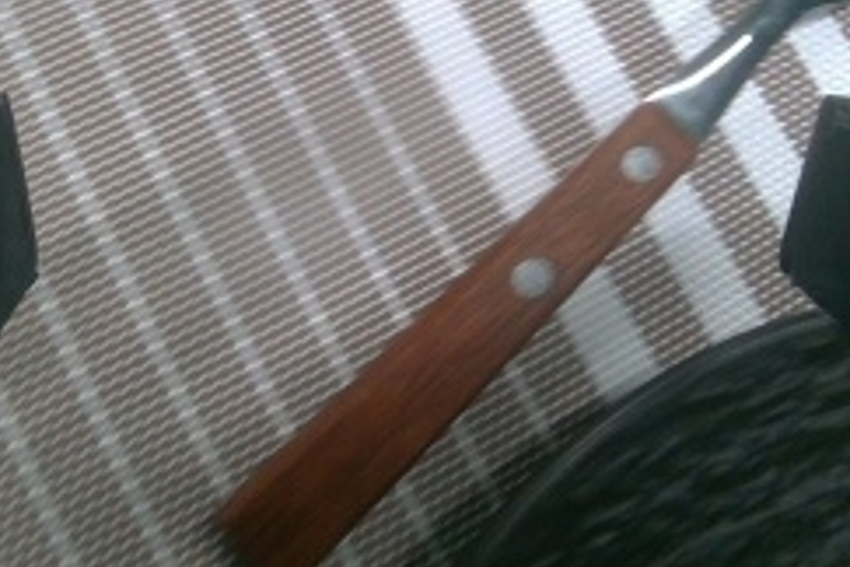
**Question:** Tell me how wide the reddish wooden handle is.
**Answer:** about 0.6 inches

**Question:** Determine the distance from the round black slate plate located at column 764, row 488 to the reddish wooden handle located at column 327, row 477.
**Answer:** about 2.6 inches

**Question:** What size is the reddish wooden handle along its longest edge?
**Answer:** about 3.9 inches

